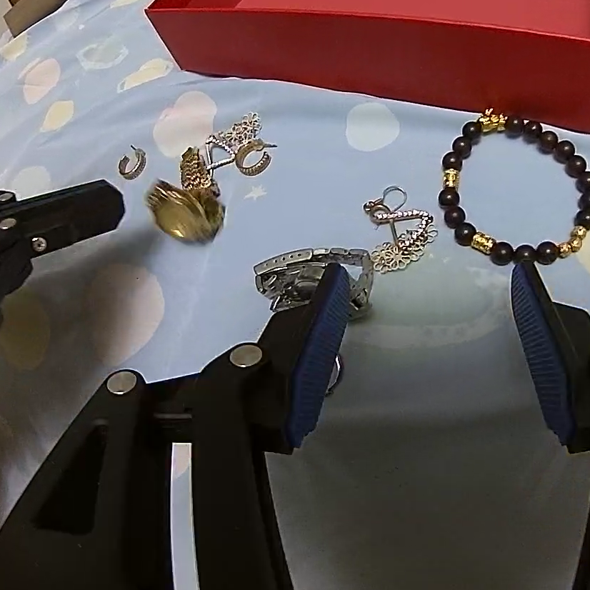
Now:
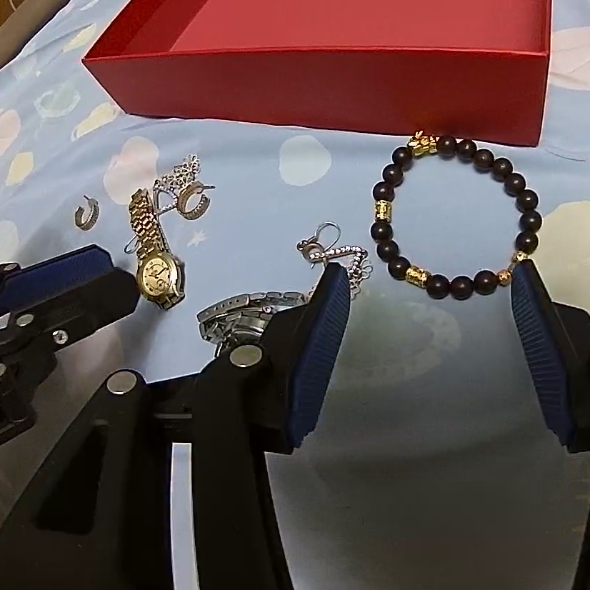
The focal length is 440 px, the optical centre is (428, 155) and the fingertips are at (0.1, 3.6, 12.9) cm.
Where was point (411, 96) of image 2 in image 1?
[488, 73]
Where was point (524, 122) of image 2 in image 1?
[588, 110]
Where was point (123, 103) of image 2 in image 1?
[180, 58]
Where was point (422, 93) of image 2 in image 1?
[494, 72]
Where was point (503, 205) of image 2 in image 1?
[564, 184]
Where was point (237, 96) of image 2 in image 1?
[304, 59]
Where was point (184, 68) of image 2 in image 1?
[250, 27]
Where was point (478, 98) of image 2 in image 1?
[549, 81]
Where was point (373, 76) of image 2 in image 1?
[446, 50]
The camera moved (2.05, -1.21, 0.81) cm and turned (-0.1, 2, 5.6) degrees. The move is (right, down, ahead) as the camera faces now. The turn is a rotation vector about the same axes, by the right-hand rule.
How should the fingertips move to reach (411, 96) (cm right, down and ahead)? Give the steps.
In image 1: (488, 73)
Lens distortion: small
Without the rotation = (488, 73) rotated by (0.1, -2, -5.6) degrees = (464, 68)
Disparity in x = 464 - 411 = 53 px
Pixels from centre = 464 - 428 = 36 px
Depth = (focal length * move right - pixels from centre * move ahead) / disparity = (440 * 2.05 - 36 * 0.81) / 53 = (902 - 29.16) / 53 = 872.84 / 53 = 16.5 cm
Right of the camera = (x - centre x) * depth / focal length = (411 - 428) * 16.5 / 440 = -0.6 cm
Down from the camera = (y - centre y) * depth / focal length = (96 - 155) * 16.5 / 440 = -2.2 cm
Offset = (right, down, depth) - fingertips = (-0.6, -2.2, 16.5) - (0.1, 3.6, 12.9) = (-0.7, -5.8, 3.6) cm
If I closed now, would that point be between the fingertips? no
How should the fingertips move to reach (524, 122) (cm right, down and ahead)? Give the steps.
In image 1: (588, 110)
Lens distortion: too large to triangulate
Depth by eye ≈ 15.7 cm
Right of the camera = (x - centre x) * depth / focal length = (524 - 428) * 15.7 / 440 = 3.4 cm
Down from the camera = (y - centre y) * depth / focal length = (122 - 155) * 15.7 / 440 = -1.2 cm
Offset = (right, down, depth) - fingertips = (3.4, -1.2, 15.7) - (0.1, 3.6, 12.9) = (3.3, -4.8, 2.8) cm
If I closed now, would that point be between the fingertips? no
